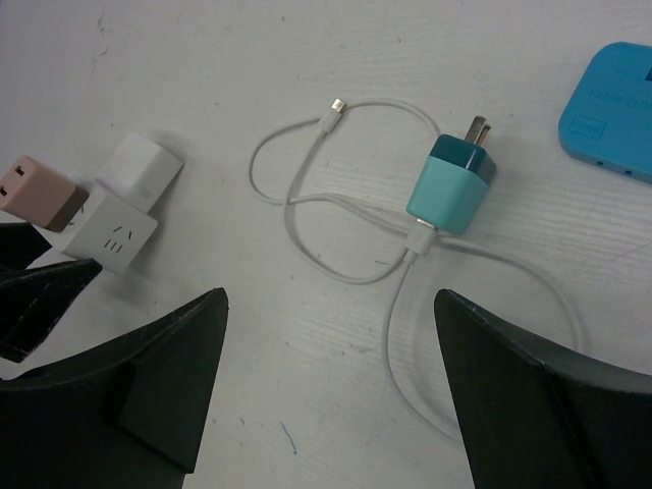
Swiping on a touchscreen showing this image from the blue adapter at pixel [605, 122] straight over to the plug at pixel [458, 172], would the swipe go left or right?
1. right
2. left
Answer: 2
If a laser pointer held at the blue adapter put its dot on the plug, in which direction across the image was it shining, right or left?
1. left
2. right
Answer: 1
